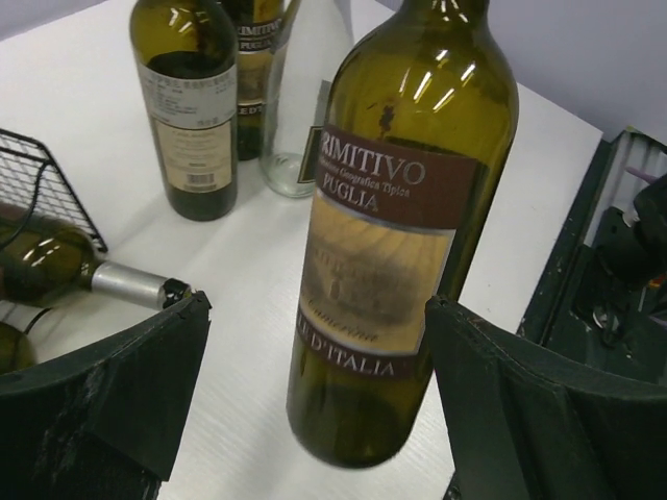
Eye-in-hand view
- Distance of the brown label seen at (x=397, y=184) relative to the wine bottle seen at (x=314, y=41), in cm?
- Close to 23.8 cm.
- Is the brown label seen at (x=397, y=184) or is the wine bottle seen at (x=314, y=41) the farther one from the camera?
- The wine bottle sits farther back.
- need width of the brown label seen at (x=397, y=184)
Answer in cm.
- It measures about 2.5 cm.
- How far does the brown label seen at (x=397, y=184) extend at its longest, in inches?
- That's around 2.1 in.
